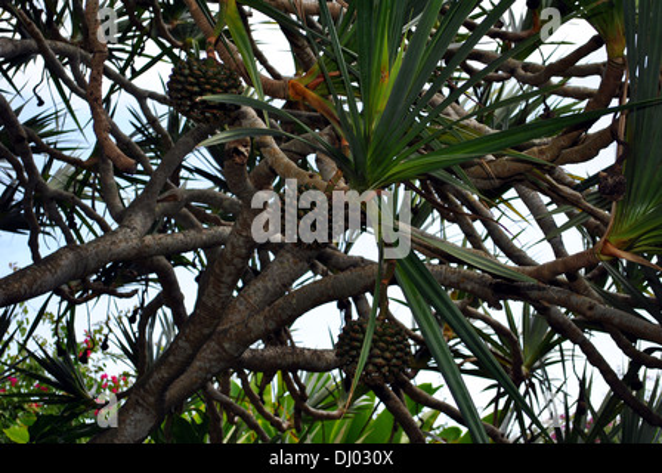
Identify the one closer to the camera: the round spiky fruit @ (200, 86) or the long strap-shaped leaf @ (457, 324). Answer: The long strap-shaped leaf.
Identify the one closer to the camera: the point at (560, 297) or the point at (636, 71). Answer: The point at (636, 71).
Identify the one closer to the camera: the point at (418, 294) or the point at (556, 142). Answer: The point at (418, 294).
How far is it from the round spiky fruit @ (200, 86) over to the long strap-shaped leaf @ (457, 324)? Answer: About 2.8 ft.
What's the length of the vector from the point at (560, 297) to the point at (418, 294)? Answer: About 2.6 ft.
